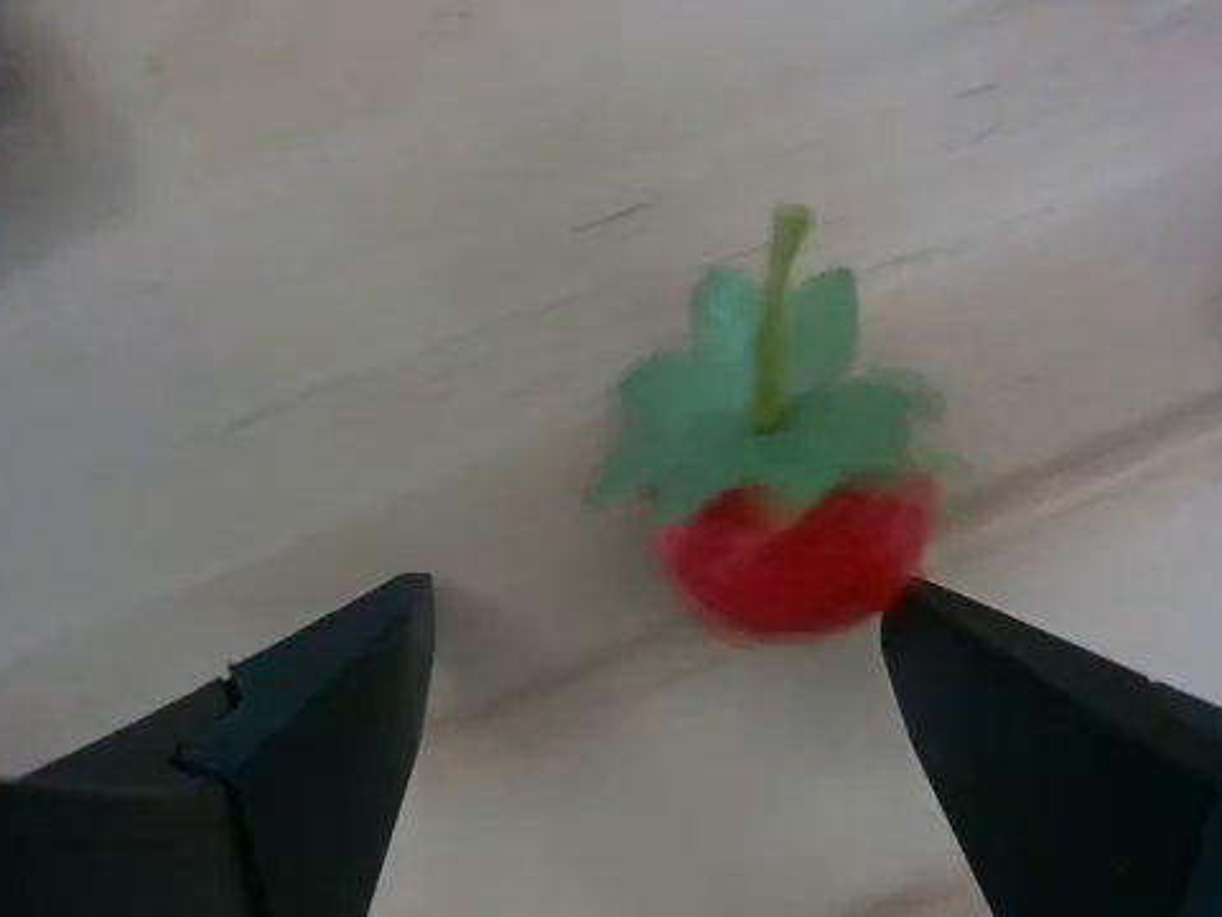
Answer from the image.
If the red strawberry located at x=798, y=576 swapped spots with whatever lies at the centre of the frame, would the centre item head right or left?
Right
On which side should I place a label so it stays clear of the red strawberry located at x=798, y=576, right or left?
Left
